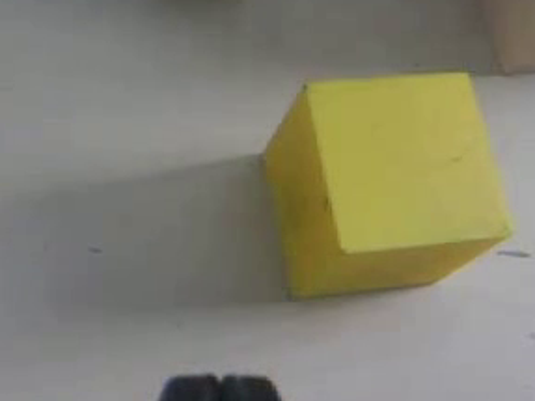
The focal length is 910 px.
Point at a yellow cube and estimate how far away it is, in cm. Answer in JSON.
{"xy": [381, 166], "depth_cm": 29.4}
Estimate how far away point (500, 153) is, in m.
0.377
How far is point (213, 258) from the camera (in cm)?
33.7
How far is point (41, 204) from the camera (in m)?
0.332
